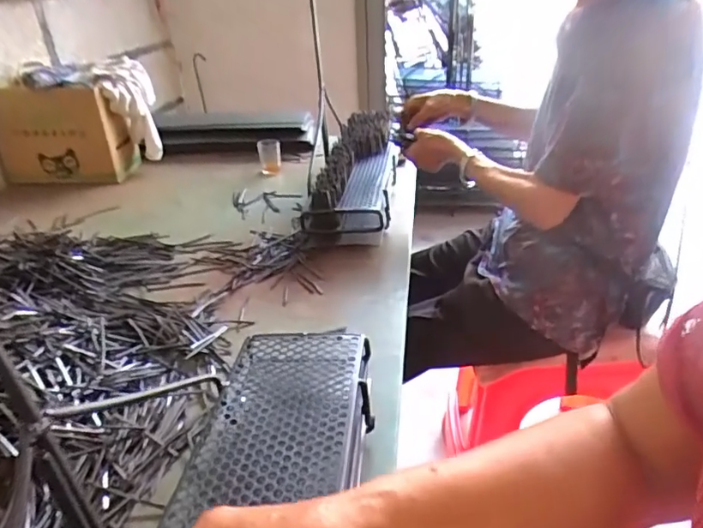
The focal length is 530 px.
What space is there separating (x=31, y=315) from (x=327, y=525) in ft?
1.980

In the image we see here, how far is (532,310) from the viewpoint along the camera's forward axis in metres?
0.878

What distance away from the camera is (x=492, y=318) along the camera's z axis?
0.894 meters

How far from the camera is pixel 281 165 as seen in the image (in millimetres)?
1442

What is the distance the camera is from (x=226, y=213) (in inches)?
48.33

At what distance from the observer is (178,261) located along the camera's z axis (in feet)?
3.334

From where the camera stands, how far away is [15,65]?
59.68 inches

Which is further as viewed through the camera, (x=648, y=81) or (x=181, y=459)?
(x=648, y=81)

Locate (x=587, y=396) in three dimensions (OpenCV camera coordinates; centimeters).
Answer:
(41.8, 23.5, 94.5)

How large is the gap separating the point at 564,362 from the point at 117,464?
72.4 cm

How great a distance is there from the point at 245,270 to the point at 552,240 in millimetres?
526

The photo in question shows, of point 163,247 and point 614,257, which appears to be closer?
point 614,257

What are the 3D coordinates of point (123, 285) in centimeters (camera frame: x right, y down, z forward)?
(-39.8, 3.8, 93.4)

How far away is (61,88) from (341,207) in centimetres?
82.2

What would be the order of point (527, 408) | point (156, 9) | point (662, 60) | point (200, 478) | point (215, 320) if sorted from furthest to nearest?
point (156, 9), point (527, 408), point (215, 320), point (662, 60), point (200, 478)

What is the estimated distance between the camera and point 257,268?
959mm

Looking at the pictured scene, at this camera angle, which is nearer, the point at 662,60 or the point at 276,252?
the point at 662,60

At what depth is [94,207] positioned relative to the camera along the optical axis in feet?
4.118

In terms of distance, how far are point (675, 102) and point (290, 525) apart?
0.693 meters

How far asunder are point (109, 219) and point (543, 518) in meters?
1.152

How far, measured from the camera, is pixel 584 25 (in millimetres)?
691

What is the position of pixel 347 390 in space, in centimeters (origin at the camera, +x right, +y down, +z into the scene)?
(-0.4, 13.2, 55.6)

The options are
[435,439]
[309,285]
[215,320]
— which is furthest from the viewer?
[435,439]
